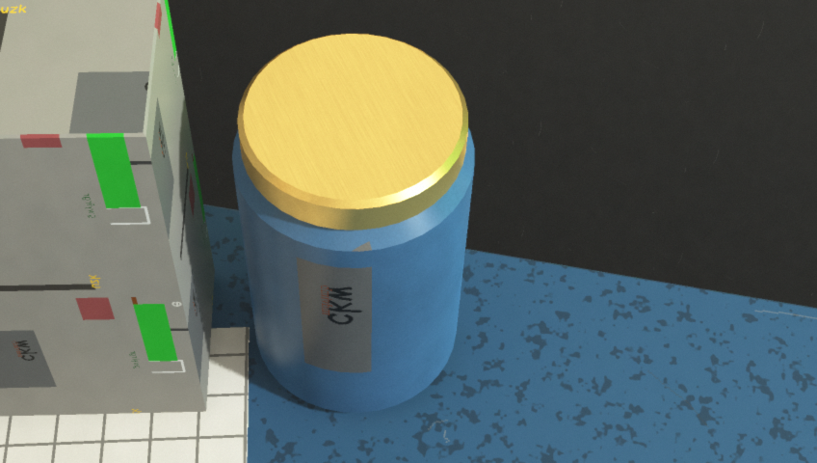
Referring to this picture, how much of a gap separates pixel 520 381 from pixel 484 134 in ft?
1.22

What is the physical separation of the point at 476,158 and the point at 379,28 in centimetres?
13.1

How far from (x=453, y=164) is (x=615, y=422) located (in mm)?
151

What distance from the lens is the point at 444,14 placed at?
30.40 inches

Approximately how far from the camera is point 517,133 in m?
0.85

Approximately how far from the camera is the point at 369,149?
39.9cm

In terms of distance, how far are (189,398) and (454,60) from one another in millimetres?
382

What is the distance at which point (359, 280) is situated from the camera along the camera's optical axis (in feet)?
1.35

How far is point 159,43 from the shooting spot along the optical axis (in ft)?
1.26

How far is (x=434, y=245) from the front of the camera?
41.5 cm

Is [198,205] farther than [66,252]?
Yes

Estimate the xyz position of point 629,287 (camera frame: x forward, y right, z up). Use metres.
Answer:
(0.532, 0.093, -0.024)

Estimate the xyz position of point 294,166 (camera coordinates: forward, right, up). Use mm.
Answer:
(394, -36, 20)

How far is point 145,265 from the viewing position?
0.41m

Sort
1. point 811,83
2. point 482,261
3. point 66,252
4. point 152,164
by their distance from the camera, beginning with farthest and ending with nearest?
point 811,83
point 482,261
point 66,252
point 152,164

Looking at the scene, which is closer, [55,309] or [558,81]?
[55,309]

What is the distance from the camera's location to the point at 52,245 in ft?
1.30
